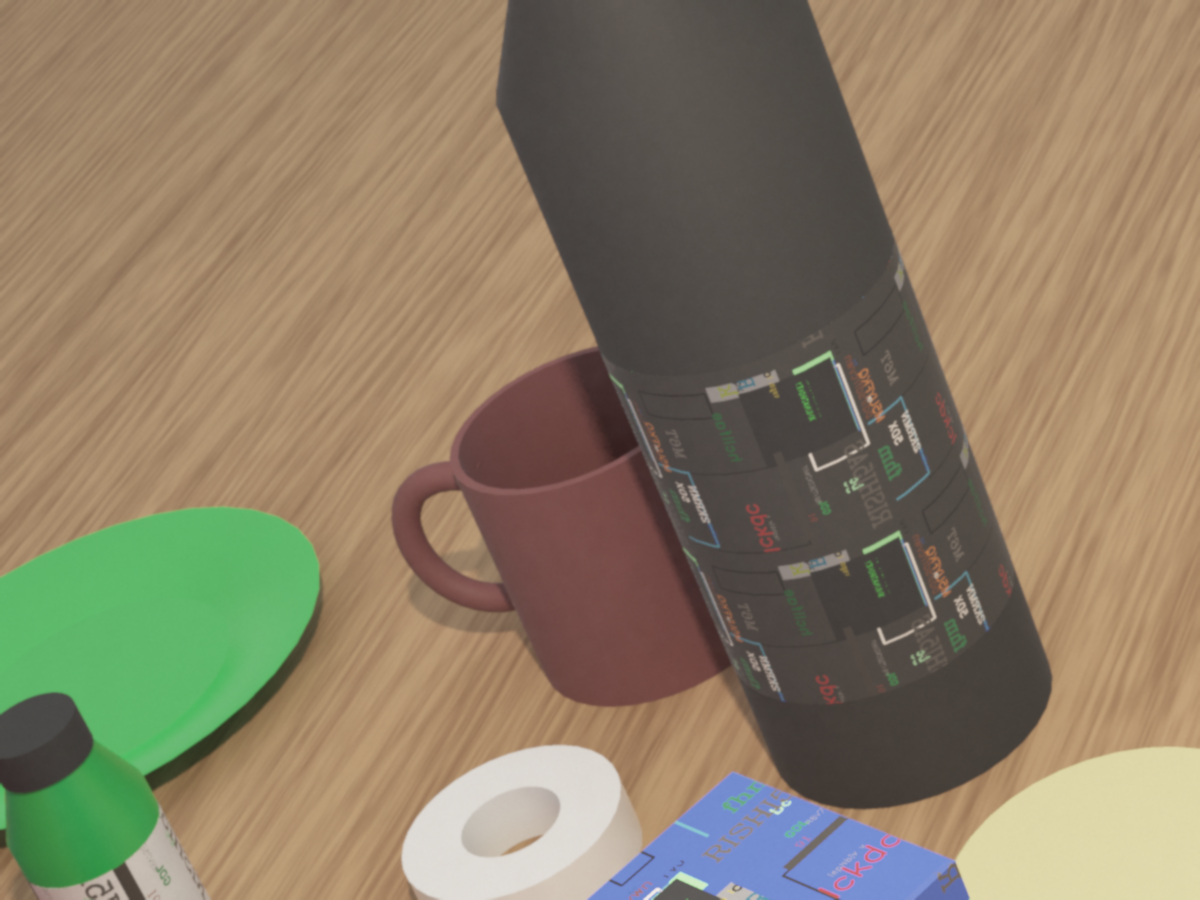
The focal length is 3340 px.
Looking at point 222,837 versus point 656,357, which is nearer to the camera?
point 656,357

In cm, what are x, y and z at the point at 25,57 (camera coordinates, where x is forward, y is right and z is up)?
(178.2, -30.7, 20.9)

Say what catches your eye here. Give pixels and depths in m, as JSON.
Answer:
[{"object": "mug", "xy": [570, 538], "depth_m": 1.030}]

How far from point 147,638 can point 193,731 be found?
0.09m

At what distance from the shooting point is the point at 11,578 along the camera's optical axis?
4.112 ft

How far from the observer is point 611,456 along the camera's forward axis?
1.11 m

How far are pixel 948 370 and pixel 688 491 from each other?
25.8 centimetres

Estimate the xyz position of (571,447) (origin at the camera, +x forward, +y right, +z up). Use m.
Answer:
(1.103, -0.009, 0.001)

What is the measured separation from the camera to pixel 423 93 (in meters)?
1.54

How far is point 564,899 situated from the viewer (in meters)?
0.97

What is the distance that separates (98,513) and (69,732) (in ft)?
1.16

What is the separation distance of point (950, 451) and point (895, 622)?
0.165 ft

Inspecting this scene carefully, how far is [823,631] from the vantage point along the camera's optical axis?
939mm

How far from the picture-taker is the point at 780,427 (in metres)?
0.90

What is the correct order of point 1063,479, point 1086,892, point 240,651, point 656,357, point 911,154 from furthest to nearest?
1. point 911,154
2. point 240,651
3. point 1063,479
4. point 656,357
5. point 1086,892

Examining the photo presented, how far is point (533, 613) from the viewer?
1060 millimetres

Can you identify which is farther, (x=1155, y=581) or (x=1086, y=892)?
(x=1155, y=581)

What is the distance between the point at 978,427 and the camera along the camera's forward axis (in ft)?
3.70
